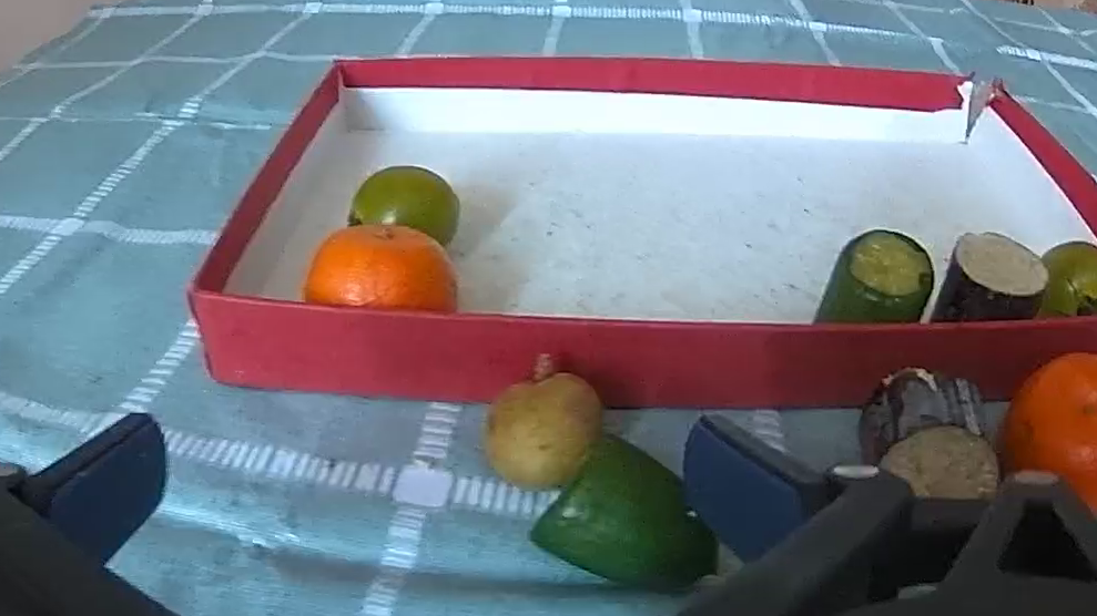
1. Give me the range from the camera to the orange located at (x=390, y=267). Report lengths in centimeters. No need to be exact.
Around 22 cm.
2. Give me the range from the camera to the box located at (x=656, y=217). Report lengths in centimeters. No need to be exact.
Around 31 cm.
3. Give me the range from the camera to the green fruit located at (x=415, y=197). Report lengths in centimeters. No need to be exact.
Around 27 cm.
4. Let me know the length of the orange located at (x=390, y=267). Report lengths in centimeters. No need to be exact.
Looks like 4 cm.
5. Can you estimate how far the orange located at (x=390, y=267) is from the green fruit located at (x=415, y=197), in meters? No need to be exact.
About 0.05 m apart.
